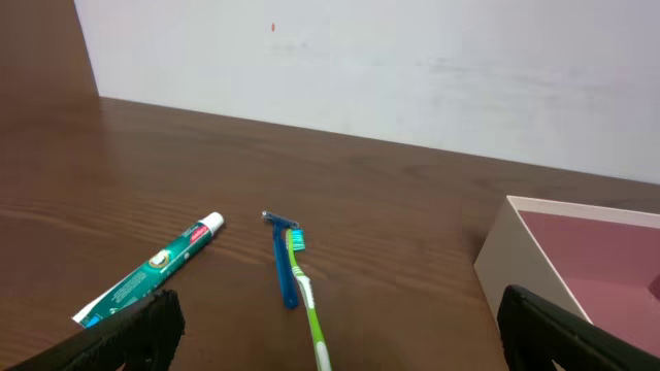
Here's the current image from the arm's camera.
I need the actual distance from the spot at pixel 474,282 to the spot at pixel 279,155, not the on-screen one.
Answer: ~0.332 m.
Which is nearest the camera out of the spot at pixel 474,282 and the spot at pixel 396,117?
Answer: The spot at pixel 474,282.
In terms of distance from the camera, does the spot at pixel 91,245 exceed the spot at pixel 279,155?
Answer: No.
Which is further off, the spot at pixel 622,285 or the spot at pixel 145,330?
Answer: The spot at pixel 622,285.
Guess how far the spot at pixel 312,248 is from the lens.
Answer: ~0.356 m.
